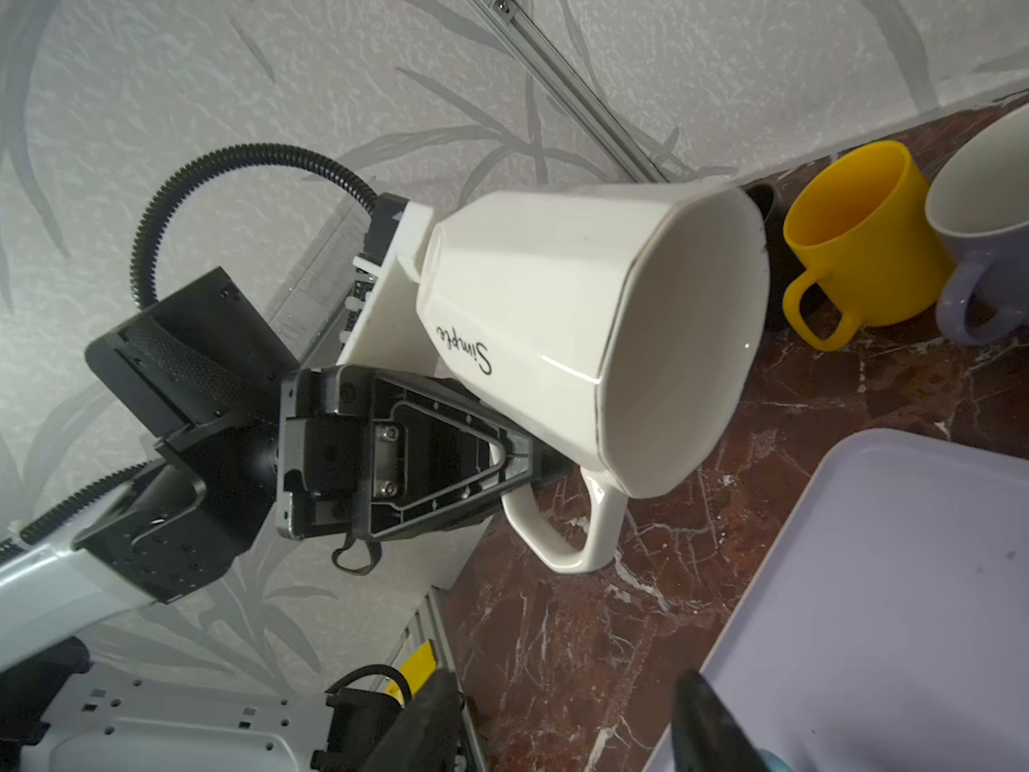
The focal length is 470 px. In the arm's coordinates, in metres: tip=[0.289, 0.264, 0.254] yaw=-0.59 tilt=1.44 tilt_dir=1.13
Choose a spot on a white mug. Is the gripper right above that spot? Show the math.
White mug: pixel (591, 296)
Going straight down, the gripper lands: below the picture
Gap right in the picture ≈ 0.044 m
Gap up in the picture ≈ 0.062 m
Picture right, in the arm's axes = (cos(yaw), sin(yaw)) = (cos(-0.59), sin(-0.59)) = (0.831, -0.556)
Picture up, in the arm's axes = (-sin(yaw), cos(yaw)) = (0.556, 0.831)
Move = gap right * picture right + gap up * picture up = 0.044 * (0.831, -0.556) + 0.062 * (0.556, 0.831) = (0.071, 0.027) m
Target = tip + move = (0.289, 0.264) + (0.071, 0.027) = (0.360, 0.291) m
Distance to move = sqrt(0.071^2 + 0.027^2) = 0.076 m
Lined up (within 0.02 m)? 0.076 >= 0.02, so no
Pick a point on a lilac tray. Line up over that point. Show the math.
Lilac tray: pixel (981, 645)
Going straight down, the gripper lands: below the picture
Gap right in the picture ≈ 0.049 m
Gap up in the picture ≈ 0.072 m
Picture right, in the arm's axes = (cos(yaw), sin(yaw)) = (cos(-0.59), sin(-0.59)) = (0.831, -0.556)
Picture up, in the arm's axes = (-sin(yaw), cos(yaw)) = (0.556, 0.831)
Move = gap right * picture right + gap up * picture up = 0.049 * (0.831, -0.556) + 0.072 * (0.556, 0.831) = (0.081, 0.033) m
Target = tip + move = (0.289, 0.264) + (0.081, 0.033) = (0.370, 0.297) m
Distance to move = sqrt(0.081^2 + 0.033^2) = 0.087 m
Lined up before moving (within 0.02 m)? 0.087 >= 0.02, so no
